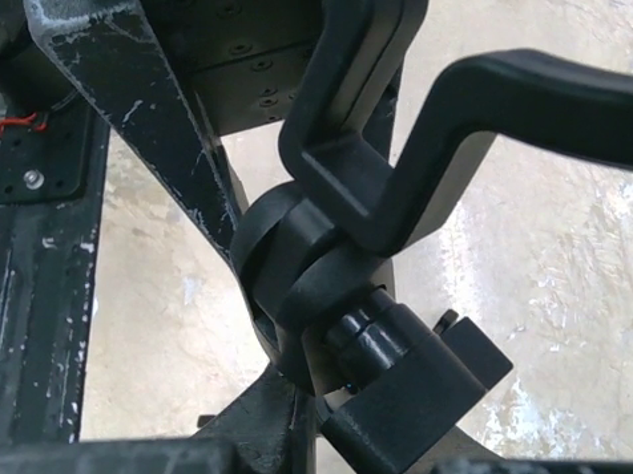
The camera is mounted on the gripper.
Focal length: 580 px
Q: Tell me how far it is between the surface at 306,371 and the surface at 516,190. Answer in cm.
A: 30.8 cm.
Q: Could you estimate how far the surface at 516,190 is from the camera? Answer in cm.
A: 37.0 cm.
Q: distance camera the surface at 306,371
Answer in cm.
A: 9.7 cm.
